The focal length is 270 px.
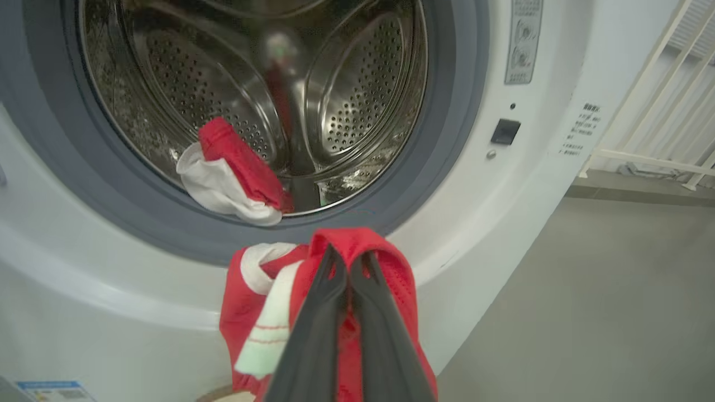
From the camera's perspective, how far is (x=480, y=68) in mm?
198

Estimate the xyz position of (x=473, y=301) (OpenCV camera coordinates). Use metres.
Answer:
(0.140, 0.105, 0.328)

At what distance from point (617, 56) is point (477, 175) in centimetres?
12.8

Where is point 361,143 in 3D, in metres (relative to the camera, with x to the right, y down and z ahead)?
(0.007, -0.140, 0.537)

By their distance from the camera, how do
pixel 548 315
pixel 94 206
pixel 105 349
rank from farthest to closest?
pixel 548 315 → pixel 105 349 → pixel 94 206

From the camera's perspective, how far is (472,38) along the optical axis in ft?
0.609

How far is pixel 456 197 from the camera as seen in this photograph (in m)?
0.265

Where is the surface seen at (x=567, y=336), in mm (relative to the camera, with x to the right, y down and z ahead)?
(554, 321, 700)

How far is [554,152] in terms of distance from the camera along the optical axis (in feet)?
0.757

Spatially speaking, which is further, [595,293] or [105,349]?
[595,293]

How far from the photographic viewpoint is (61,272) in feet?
0.716

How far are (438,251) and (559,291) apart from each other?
2.632ft

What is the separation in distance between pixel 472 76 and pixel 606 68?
0.328 ft

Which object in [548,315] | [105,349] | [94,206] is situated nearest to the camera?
[94,206]

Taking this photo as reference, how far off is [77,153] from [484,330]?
0.753 m

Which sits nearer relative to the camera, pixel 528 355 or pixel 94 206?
pixel 94 206

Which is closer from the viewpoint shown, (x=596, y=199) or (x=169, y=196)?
(x=169, y=196)

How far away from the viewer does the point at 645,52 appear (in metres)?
0.185

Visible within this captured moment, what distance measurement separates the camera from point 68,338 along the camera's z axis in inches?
9.75

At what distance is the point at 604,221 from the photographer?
128.4 cm

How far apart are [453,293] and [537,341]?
52.0 centimetres

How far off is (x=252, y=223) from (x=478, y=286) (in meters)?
0.262

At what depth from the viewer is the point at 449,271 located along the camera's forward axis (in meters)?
0.310
